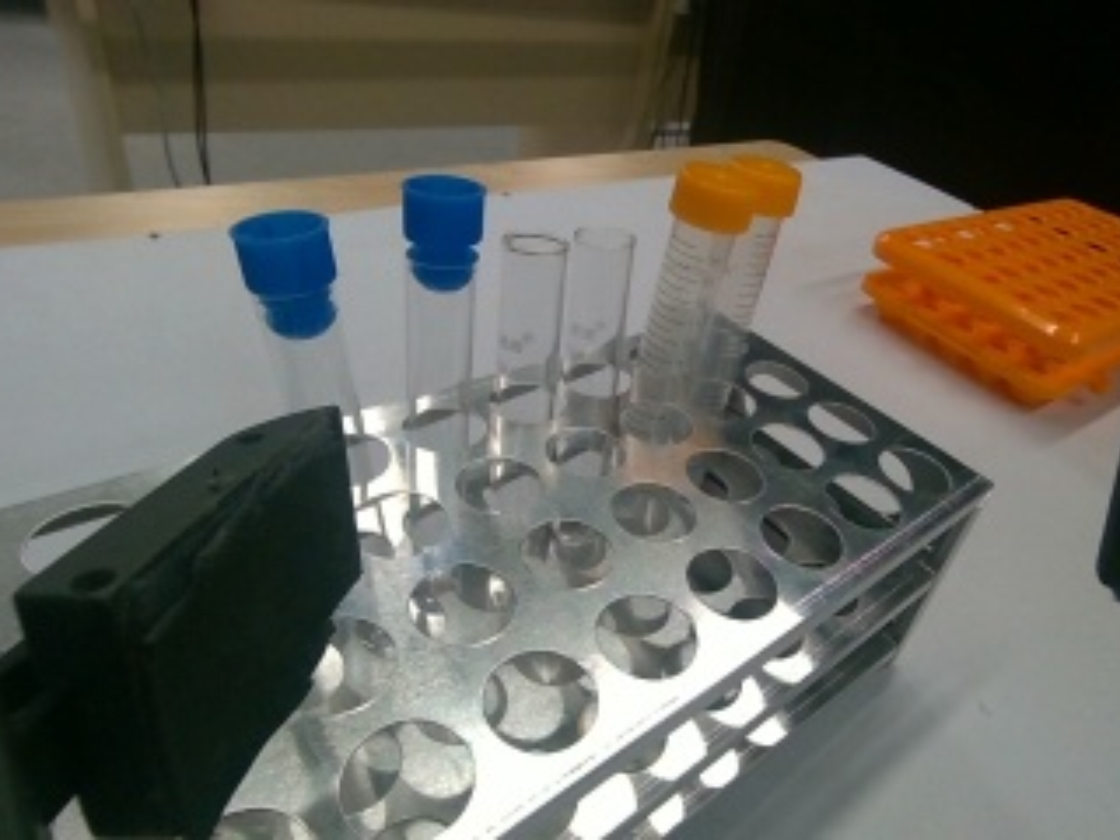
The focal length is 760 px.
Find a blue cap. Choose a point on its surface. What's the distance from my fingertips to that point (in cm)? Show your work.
Where the fingertips would meet: at (714, 433), depth ≈ 11.2 cm
Blue cap: at (285, 246), depth ≈ 12.6 cm
Ahead = object depth - fingertip depth = 12.6 - 11.2 = 1.4 cm
Right of the fingertips ≈ -7.0 cm
Down from the fingertips ≈ -3.1 cm
Total distance = √(ahead² + right² + down²) = √(1.4² + (-7.0)² + (-3.1)²) = 7.8 cm
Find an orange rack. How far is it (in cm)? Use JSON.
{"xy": [1041, 288], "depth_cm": 39.3}
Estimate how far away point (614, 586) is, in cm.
14.6
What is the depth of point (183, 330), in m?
0.309
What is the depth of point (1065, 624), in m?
0.268
